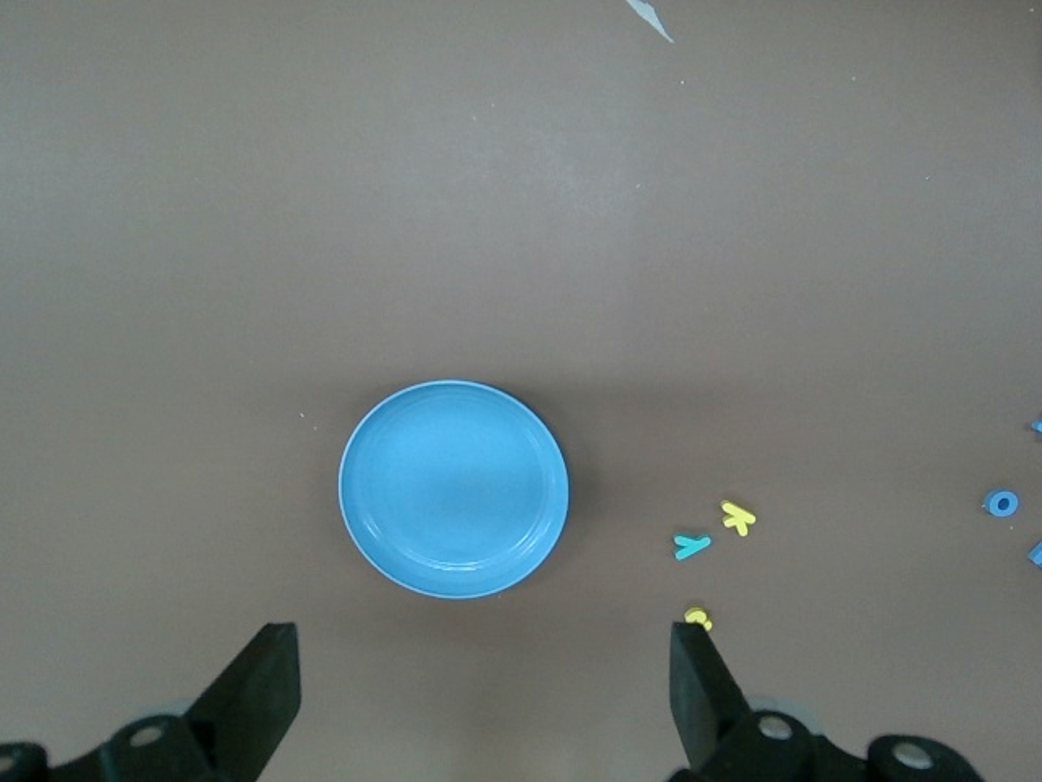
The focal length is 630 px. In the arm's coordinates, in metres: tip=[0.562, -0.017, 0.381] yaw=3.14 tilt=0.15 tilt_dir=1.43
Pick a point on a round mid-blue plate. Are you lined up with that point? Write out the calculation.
Round mid-blue plate: at (453, 476)
Spot straight below the gripper: (523, 363)
Error right in the image ≈ -0.063 m
Error up in the image ≈ -0.097 m
Image right, in the arm's axes = (cos(yaw), sin(yaw)) = (cos(3.14), sin(3.14)) = (-1.000, 0.002)
Image up, in the arm's axes = (-sin(yaw), cos(yaw)) = (-0.002, -1.000)
Move = error right × image right + error up × image up = -0.063 × (-1.000, 0.002) + (-0.097) × (-0.002, -1.000) = (0.063, 0.097) m
New position = tip + move = (0.562, -0.017) + (0.063, 0.097) = (0.625, 0.080) m
Length of the move = √(0.063² + 0.097²) = 0.116 m
Lined up (within 0.02 m)? 0.116 ≥ 0.02, so no
